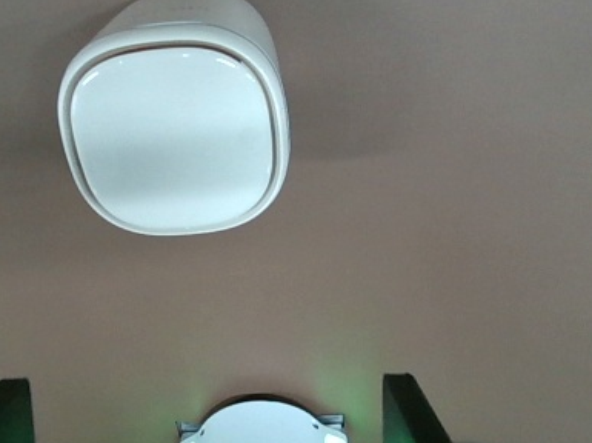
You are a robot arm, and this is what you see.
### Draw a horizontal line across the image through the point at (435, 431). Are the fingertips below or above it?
above

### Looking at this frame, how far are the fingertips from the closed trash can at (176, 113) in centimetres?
19.9

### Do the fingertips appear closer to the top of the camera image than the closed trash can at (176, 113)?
no

